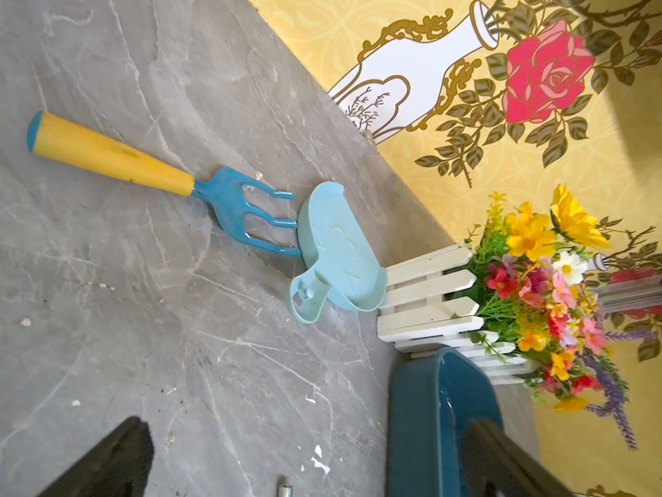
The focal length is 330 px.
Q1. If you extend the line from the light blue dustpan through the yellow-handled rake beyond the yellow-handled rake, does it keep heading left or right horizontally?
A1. Left

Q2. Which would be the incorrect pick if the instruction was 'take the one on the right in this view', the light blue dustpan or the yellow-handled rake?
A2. The yellow-handled rake

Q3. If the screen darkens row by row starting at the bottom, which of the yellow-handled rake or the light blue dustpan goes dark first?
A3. The light blue dustpan

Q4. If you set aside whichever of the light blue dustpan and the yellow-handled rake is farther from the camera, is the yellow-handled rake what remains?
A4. Yes

